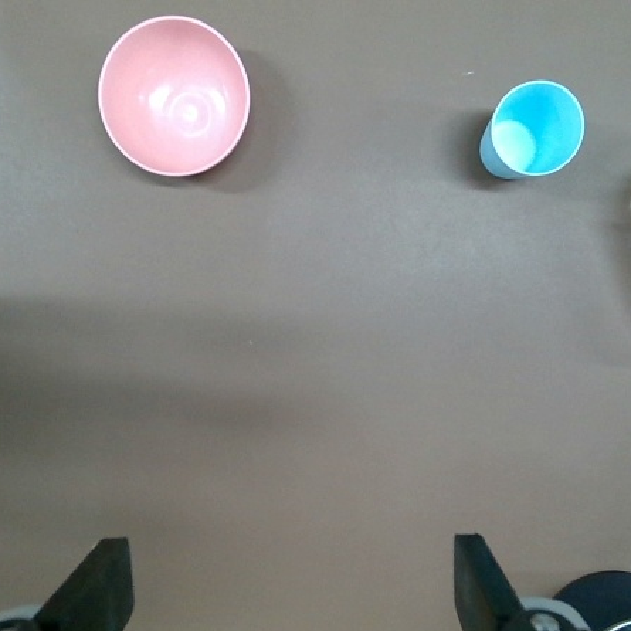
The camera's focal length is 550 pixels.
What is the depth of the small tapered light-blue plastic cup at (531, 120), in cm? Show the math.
True size ~ 8.4 cm
Edge pixels: (531, 81), (531, 176)
Apparent size = 176 - 81 = 95 px
Distance = focal length * true size / apparent size = 550 * 8.4 / 95 = 48.6 cm
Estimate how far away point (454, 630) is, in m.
0.596
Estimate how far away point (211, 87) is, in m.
0.508
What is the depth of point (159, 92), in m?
0.506
